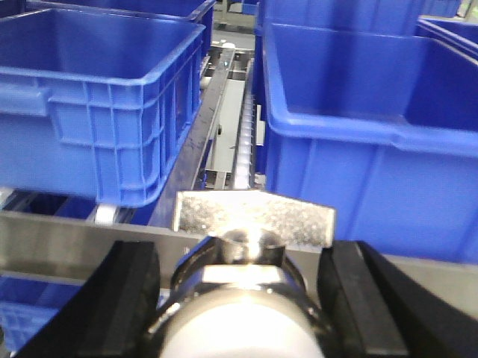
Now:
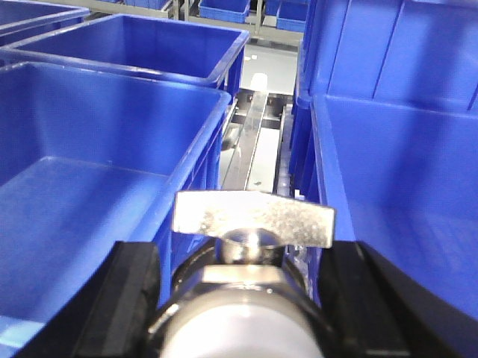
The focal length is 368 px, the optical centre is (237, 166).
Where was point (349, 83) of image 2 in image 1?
[289, 16]
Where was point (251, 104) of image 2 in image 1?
[221, 57]
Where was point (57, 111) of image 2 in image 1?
[75, 47]
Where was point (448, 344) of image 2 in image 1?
on the gripper
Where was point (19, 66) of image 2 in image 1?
[46, 10]
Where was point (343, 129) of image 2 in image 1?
[287, 50]
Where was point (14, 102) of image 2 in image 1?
[45, 38]
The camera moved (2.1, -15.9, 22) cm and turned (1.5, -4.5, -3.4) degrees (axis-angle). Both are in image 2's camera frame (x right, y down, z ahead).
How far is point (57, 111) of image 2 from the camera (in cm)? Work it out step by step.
In image 1: (75, 47)
Lens distortion: small
Without the rotation = (75, 47) rotated by (-1.5, 4.5, 3.4) degrees = (116, 53)
Disparity in x = 116 − 57 = 59 px
Pixels from centre = 116 − 237 = -121 px
Depth = (focal length × move right − pixels from centre × move ahead) ÷ disparity = (368 × 2.1 − (-121) × 22) ÷ 59 = (772.8 − (-2662)) ÷ 59 = 3434.8 ÷ 59 = 58.2 cm
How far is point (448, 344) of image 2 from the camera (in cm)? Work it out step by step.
In image 1: it moves with the camera, so can't triangulate
Depth ≈ 6.4 cm
